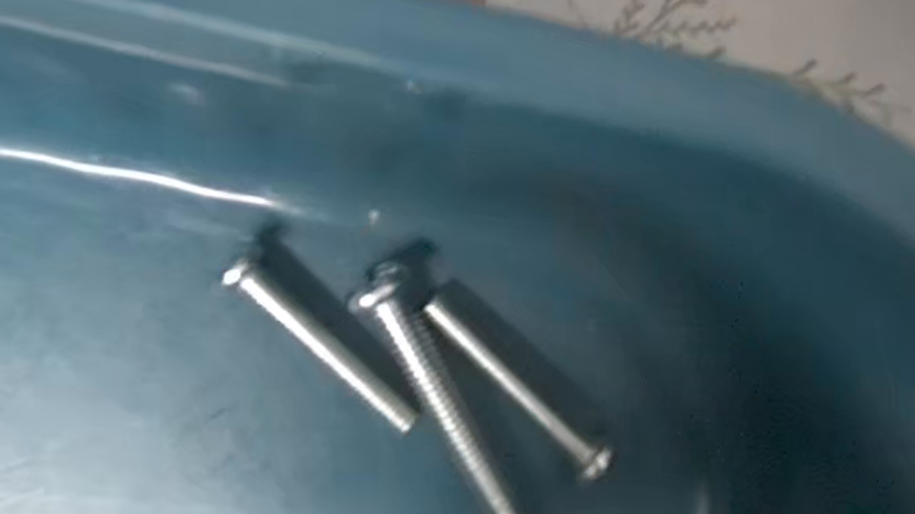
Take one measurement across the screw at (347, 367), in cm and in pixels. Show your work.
Actual size ≈ 3.3 cm
Edges: (240, 259), (409, 429)
Size in the image = √((409 − 240)² + (429 − 259)²) = 240 px
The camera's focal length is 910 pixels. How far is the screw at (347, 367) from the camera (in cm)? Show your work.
Distance from the camera = focal length × actual size ÷ size in the image = 910 × 3.3 ÷ 240 = 12.5 cm
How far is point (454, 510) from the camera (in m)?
0.134
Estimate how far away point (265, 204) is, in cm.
12.8
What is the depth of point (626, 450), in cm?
13.3
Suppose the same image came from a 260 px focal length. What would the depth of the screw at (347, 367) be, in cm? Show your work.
Distance from the camera = focal length × actual size ÷ size in the image = 260 × 3.3 ÷ 240 = 3.6 cm
